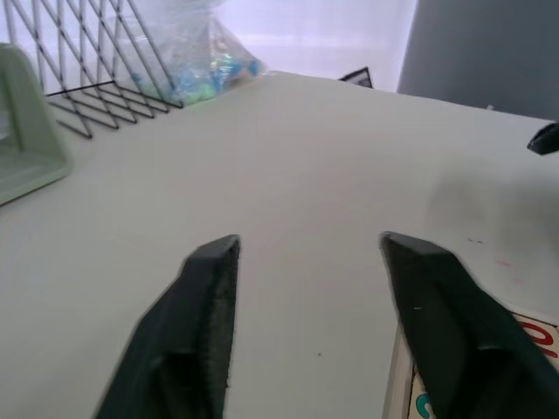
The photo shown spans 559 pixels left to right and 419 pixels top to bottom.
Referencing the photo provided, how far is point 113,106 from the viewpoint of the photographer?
1.645ft

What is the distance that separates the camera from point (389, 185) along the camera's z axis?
0.37 m

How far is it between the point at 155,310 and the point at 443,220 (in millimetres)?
317

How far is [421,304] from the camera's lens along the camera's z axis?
0.07 meters

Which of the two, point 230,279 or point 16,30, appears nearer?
point 230,279

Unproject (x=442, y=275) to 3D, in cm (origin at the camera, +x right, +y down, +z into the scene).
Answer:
(3.3, 1.3, 7.0)

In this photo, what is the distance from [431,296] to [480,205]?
334 millimetres

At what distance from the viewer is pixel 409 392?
0.18m

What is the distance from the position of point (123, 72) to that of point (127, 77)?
11 millimetres

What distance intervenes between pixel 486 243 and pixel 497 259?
20 millimetres

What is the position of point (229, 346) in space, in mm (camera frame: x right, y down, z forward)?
(-11, 31, 78)

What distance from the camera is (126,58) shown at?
0.56 meters

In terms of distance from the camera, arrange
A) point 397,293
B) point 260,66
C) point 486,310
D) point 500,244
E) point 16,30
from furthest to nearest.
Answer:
1. point 260,66
2. point 16,30
3. point 500,244
4. point 397,293
5. point 486,310

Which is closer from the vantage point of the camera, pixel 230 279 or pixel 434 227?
pixel 230 279

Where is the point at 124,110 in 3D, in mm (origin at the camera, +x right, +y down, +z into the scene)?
(-224, -145, 493)

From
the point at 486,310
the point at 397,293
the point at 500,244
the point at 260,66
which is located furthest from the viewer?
the point at 260,66

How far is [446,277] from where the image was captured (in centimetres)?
6.9

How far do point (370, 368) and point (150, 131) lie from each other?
0.38m

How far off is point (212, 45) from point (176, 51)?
0.09m

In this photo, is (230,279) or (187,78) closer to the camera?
(230,279)

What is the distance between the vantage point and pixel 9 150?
343 millimetres

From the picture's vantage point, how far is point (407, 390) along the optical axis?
7.10 inches

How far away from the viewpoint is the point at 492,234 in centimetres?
31.2
